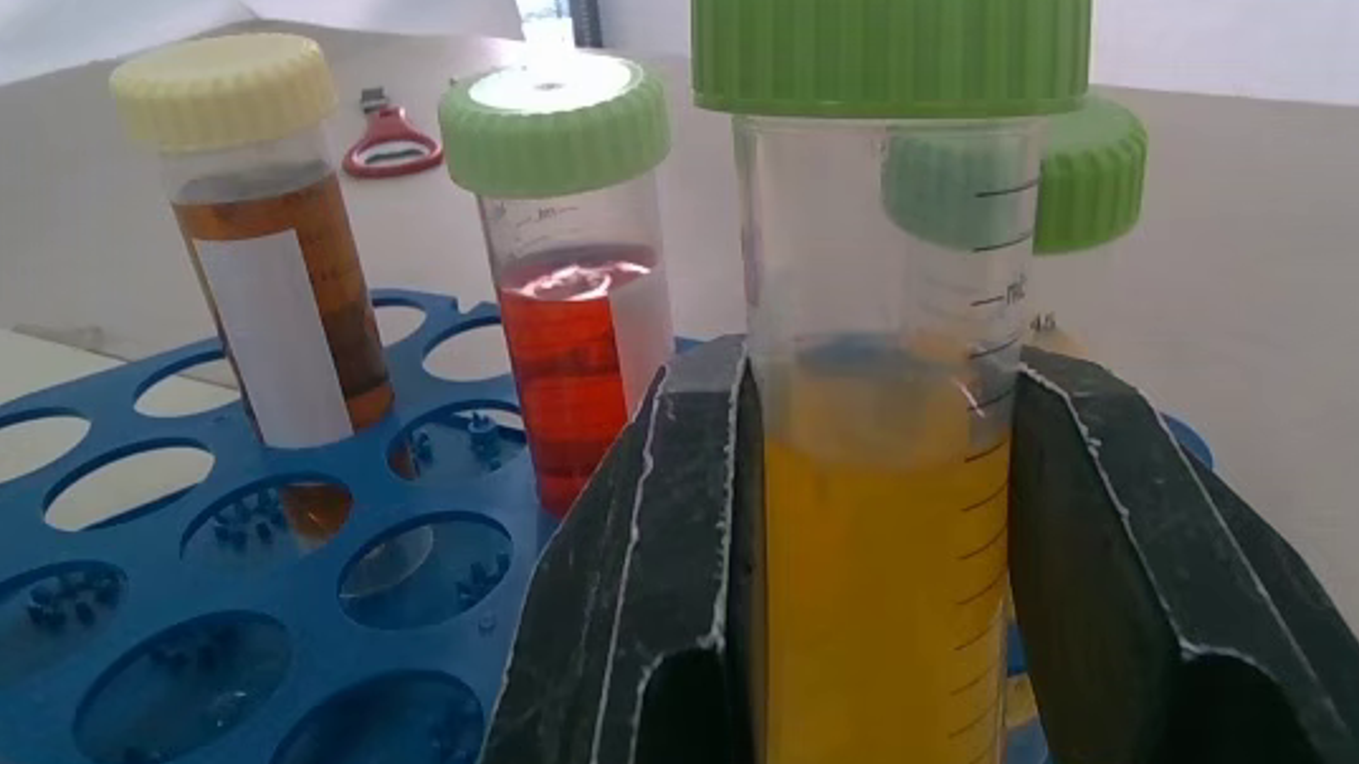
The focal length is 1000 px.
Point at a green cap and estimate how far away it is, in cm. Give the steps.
Pixel: (846, 34)
Edges: (694, 36), (1089, 36)
Size in pixels = 1089 - 694 = 395 px
Real size ≈ 3.1 cm
Distance from the camera = focal length × real size / size in pixels = 1000 × 3.1 / 395 = 7.8 cm
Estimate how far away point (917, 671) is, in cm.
9.0
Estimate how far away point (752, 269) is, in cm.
8.7
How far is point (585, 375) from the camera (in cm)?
16.6
